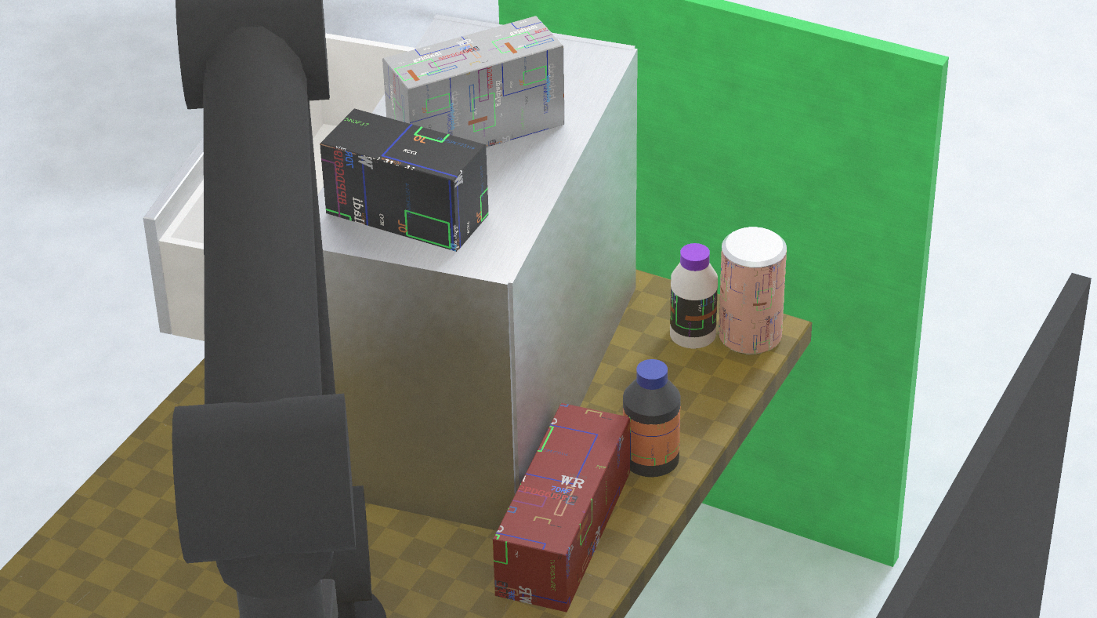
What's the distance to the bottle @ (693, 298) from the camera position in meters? 2.53 meters
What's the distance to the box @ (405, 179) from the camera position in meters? 2.19 meters
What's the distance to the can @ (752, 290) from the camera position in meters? 2.51 meters
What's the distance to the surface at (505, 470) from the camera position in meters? 2.31 meters
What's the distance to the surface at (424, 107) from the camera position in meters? 2.27 meters
